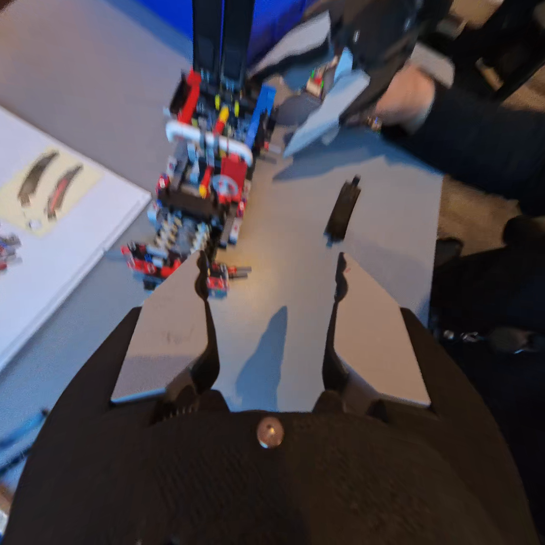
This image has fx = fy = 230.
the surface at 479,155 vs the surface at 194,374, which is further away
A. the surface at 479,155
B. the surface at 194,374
A
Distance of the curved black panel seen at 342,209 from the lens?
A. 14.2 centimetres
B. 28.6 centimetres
B
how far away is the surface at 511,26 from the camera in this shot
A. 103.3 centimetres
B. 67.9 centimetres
B
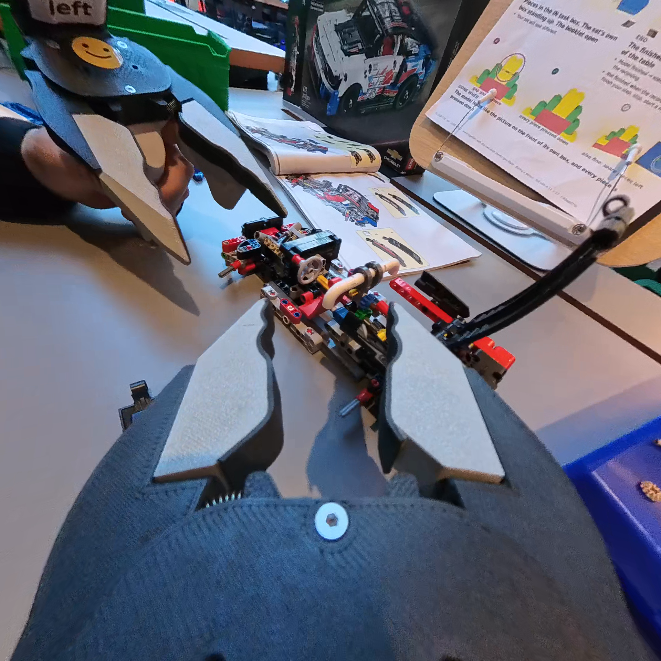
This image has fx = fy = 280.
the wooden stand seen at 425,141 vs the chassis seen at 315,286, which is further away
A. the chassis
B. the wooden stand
B
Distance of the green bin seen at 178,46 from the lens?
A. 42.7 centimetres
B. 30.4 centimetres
A
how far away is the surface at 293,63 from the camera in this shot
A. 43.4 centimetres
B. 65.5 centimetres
B
